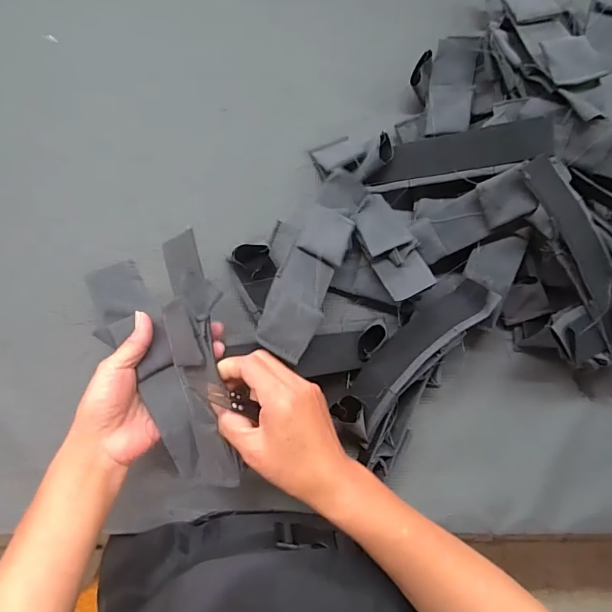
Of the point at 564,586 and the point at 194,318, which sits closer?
the point at 194,318

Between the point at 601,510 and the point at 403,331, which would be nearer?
the point at 403,331

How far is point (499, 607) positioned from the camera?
0.905 feet

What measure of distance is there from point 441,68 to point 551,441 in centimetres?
43.3

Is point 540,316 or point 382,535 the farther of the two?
point 540,316

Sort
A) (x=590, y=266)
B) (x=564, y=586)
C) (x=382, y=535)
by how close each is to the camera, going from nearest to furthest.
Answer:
(x=382, y=535), (x=590, y=266), (x=564, y=586)

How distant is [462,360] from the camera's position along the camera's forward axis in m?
0.47

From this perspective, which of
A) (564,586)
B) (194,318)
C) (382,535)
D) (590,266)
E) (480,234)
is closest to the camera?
(382,535)

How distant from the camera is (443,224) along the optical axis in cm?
43.6

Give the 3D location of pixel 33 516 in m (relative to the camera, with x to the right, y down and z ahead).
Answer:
(-0.185, 0.143, 0.293)

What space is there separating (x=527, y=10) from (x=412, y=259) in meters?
0.29

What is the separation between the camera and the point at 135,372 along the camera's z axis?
0.35 meters

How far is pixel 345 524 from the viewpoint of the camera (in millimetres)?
288

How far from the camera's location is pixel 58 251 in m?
0.46

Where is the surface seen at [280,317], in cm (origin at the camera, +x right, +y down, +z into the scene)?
(-2.1, 1.0, 36.5)

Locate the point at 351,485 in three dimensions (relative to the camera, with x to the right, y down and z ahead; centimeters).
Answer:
(3.1, 12.3, 29.6)

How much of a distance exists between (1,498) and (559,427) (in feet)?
1.95

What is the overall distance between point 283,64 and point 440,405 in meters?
0.44

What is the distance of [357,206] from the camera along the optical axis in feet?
1.44

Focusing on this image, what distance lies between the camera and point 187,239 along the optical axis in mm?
338

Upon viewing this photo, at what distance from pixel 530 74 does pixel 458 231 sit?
0.17 metres

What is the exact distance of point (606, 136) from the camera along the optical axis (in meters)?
0.40

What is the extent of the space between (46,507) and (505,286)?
0.42 metres
